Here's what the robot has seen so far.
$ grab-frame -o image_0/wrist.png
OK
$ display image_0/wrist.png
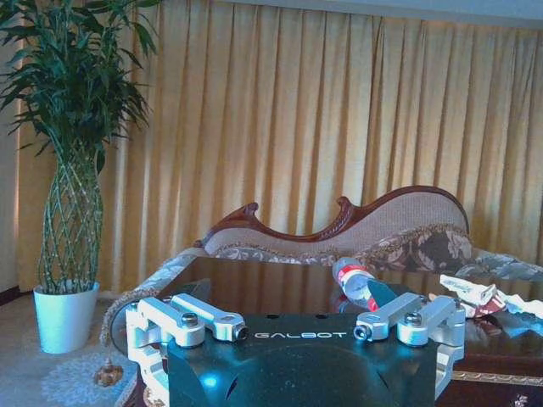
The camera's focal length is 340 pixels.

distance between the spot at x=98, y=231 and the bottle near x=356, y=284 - 1.8 m
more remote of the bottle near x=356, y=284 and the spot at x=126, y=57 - the spot at x=126, y=57
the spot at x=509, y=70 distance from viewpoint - 2.6 m
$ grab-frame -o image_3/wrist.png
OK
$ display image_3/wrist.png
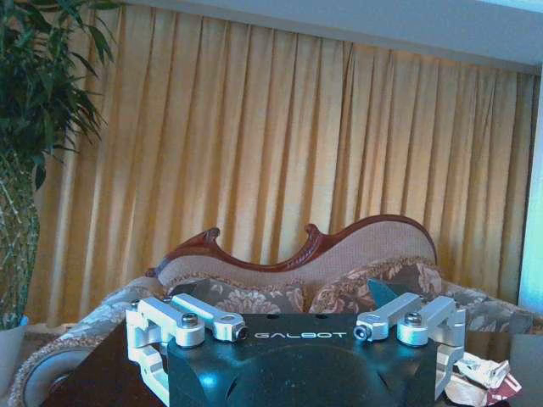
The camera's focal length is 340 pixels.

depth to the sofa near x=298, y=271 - 1.9 m
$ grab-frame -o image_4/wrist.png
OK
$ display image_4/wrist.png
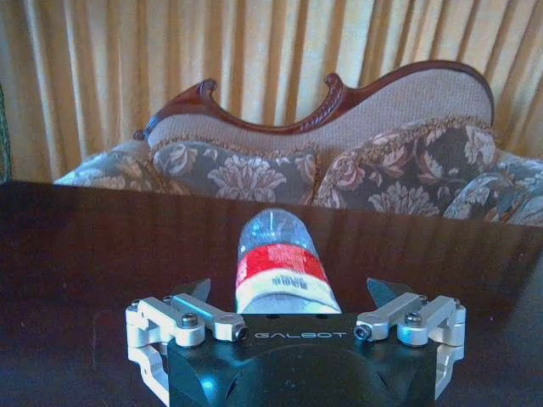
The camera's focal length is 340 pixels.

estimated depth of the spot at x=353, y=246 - 0.4 m
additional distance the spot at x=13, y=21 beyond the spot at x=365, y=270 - 1.5 m
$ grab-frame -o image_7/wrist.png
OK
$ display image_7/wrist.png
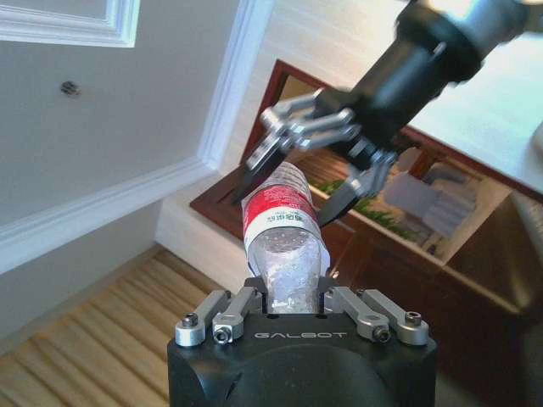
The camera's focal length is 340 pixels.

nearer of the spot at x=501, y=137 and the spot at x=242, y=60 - the spot at x=501, y=137
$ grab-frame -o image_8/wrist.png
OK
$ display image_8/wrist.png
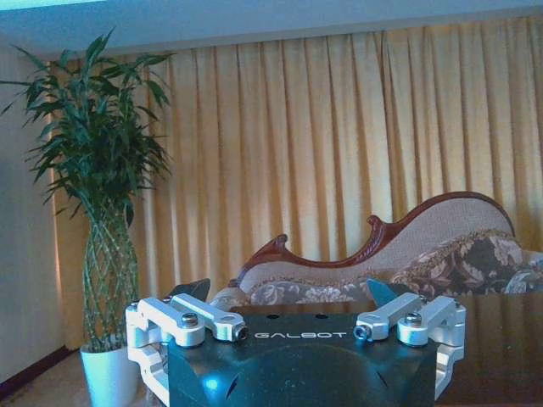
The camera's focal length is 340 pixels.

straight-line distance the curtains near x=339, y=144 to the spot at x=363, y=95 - 0.4 m
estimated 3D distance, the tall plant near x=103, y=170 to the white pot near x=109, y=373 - 1.1 m
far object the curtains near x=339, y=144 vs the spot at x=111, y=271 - the curtains near x=339, y=144
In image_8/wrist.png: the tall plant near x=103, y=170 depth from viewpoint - 1.9 m
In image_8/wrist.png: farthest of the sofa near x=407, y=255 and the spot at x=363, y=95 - the spot at x=363, y=95
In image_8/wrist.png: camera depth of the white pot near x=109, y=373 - 1.8 m
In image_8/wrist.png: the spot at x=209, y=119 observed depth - 2.6 m
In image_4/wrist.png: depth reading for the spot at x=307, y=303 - 0.2 m
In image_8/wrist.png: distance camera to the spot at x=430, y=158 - 2.5 m
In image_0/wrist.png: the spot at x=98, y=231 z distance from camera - 2.0 m
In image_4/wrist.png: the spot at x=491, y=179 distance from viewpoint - 1.2 m
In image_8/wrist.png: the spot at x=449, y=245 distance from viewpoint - 1.7 m
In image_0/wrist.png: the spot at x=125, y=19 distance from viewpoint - 2.0 m
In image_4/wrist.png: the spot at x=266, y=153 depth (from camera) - 1.4 m
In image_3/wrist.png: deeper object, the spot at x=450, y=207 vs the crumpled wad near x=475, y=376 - the spot at x=450, y=207
